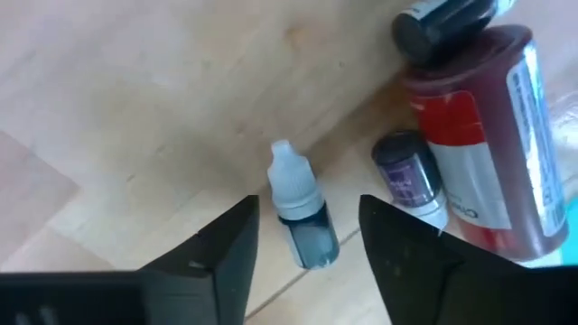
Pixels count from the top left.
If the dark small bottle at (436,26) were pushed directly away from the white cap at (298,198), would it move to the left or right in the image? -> right
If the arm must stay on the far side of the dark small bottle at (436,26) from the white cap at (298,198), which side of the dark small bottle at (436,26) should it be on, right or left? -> right
